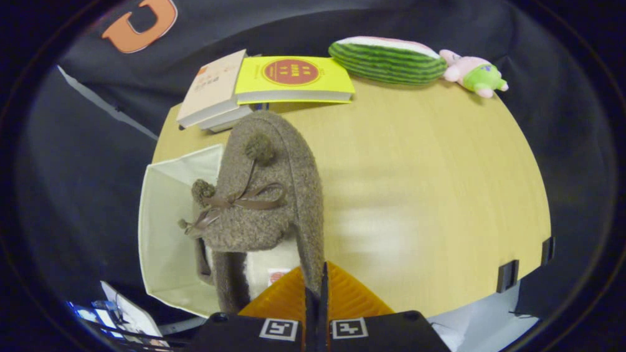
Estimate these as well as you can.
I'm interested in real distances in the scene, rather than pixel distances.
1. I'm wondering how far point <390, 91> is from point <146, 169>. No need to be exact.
0.60 m.
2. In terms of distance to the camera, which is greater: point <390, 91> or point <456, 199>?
Point <390, 91>.
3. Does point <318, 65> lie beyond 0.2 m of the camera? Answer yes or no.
Yes.
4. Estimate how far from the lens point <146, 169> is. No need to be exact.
0.29 m.
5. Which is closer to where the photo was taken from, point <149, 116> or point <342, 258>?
Point <342, 258>.
